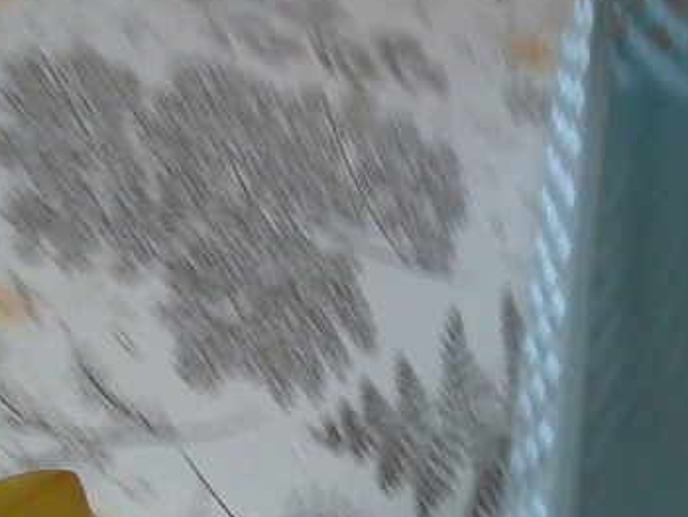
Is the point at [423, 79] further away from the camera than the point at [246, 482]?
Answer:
Yep
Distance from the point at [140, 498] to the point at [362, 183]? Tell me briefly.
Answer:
About 10.7 centimetres apart.
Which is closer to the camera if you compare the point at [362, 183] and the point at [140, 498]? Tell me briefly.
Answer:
The point at [140, 498], it seems.
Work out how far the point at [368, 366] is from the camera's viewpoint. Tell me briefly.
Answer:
Roughly 21.7 centimetres.
